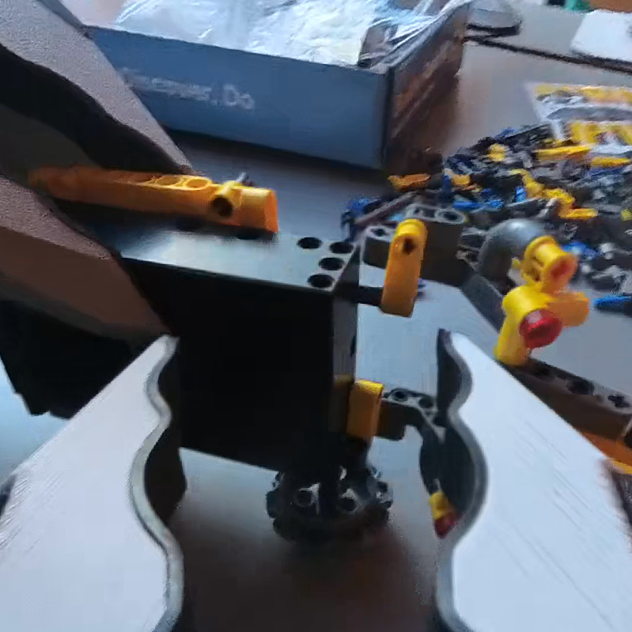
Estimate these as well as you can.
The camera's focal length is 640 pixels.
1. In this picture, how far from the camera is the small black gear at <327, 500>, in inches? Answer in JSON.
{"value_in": 7.3}
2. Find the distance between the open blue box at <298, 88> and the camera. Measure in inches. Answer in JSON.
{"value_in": 15.3}
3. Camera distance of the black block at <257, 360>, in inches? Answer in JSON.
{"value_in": 6.1}
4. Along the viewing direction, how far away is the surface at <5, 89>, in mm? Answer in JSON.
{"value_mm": 172}
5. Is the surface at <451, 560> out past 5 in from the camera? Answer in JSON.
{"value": false}
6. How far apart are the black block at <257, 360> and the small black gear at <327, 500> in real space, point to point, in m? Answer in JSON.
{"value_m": 0.056}
